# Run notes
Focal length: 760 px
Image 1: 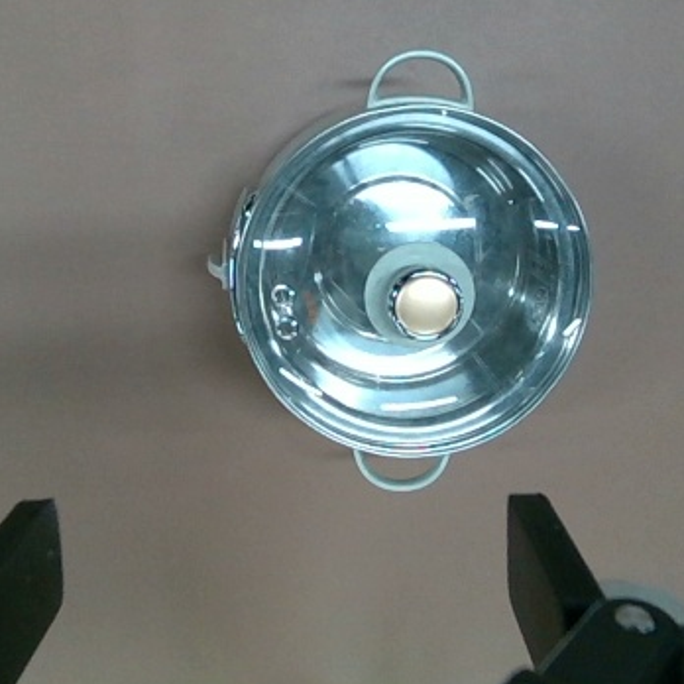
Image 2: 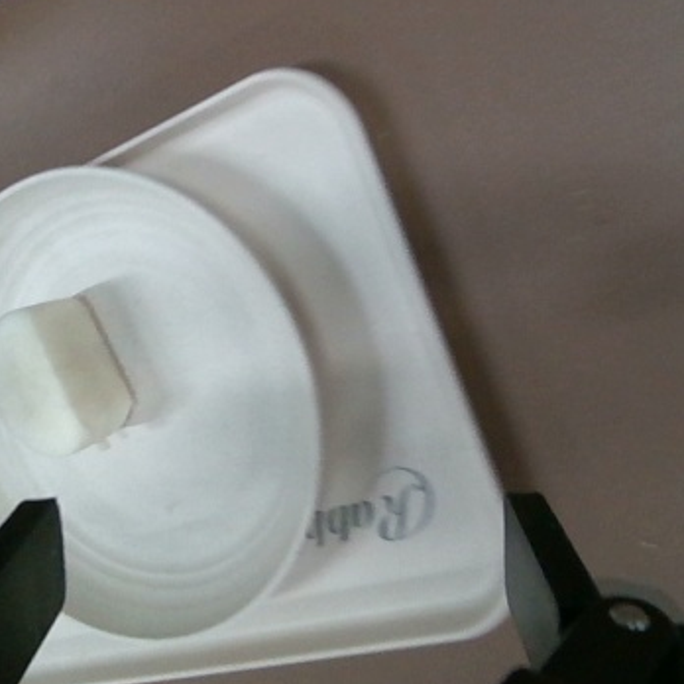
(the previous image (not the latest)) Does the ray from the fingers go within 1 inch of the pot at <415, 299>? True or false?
False.

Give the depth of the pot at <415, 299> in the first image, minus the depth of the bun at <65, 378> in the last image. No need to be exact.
8 inches.

